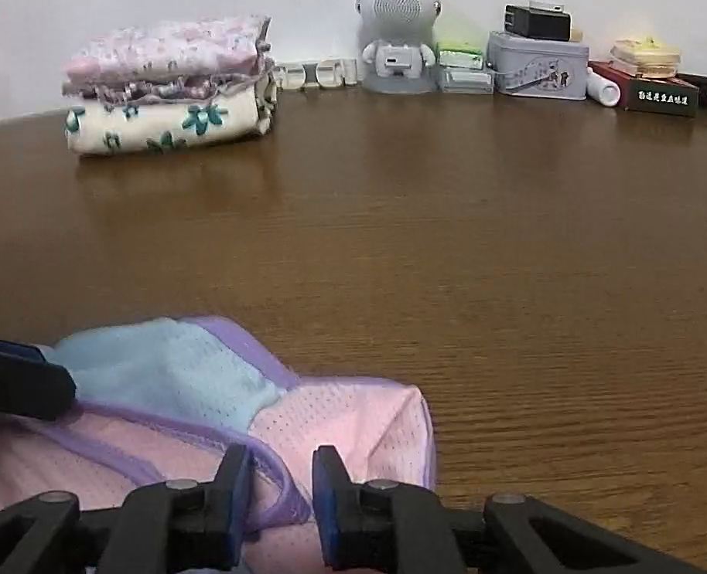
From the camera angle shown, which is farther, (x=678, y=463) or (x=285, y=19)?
(x=285, y=19)

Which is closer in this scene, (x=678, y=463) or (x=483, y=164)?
(x=678, y=463)

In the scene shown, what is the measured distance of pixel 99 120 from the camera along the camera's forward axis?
42.1cm

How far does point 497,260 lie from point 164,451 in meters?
0.187

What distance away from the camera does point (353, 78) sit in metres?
0.613

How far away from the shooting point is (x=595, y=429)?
0.187 m

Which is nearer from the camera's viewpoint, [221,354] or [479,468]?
[479,468]

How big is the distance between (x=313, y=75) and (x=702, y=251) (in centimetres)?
44.5

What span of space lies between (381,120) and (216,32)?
161mm

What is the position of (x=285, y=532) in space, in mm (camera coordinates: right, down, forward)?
(-17, 64, 140)

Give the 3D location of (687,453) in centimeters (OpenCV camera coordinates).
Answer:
(12.1, 5.6, 17.5)

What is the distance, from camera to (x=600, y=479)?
0.168m

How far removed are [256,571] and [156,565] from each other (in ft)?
0.250

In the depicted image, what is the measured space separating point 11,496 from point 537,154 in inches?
16.05

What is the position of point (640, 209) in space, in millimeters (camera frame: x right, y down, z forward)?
(189, -52, 343)

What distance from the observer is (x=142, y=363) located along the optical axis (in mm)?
200

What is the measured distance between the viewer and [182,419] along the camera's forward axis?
0.181 metres

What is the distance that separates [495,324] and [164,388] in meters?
0.137

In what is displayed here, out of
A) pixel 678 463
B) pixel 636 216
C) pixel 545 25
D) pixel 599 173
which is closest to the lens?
pixel 678 463

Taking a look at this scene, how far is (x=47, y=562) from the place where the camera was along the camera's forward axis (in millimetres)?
64

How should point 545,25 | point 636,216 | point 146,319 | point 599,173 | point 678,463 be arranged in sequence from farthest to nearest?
1. point 545,25
2. point 599,173
3. point 636,216
4. point 146,319
5. point 678,463

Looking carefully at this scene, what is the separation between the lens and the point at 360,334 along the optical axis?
0.769ft

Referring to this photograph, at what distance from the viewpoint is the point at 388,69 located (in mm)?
588
